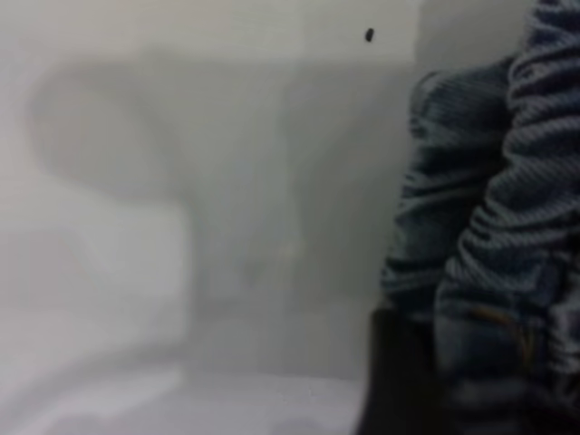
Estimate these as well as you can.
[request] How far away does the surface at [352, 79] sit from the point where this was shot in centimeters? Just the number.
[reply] 13.2
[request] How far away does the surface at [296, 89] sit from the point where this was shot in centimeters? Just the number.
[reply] 13.1
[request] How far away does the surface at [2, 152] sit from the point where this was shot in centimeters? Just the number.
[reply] 12.1
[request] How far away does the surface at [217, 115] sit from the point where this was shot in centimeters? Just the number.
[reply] 12.8
